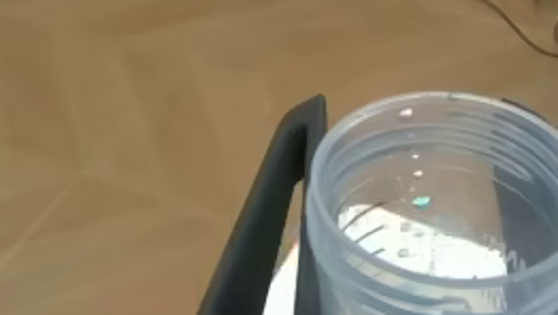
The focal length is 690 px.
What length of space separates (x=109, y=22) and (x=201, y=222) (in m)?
0.72

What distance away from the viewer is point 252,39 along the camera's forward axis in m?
1.69

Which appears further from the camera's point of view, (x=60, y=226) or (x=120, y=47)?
(x=120, y=47)

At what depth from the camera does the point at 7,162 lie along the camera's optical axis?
4.820 feet

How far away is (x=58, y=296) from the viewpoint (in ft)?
4.04

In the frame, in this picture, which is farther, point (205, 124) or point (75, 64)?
point (75, 64)

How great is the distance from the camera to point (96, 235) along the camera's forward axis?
131.3 centimetres

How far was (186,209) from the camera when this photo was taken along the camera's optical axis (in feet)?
4.38

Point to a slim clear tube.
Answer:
(439, 307)

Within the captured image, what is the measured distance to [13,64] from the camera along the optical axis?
5.575 feet

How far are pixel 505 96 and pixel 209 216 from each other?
2.268 feet

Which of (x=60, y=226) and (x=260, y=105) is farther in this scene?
(x=260, y=105)

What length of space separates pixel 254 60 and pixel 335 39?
8.07 inches

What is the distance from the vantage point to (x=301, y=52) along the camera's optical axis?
5.379ft

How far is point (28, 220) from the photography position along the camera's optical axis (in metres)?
1.35

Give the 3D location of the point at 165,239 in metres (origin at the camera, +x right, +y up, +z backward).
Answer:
(-0.204, -0.150, -1.292)

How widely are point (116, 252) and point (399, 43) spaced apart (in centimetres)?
80.9

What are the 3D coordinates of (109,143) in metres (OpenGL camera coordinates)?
(-0.347, 0.029, -1.480)
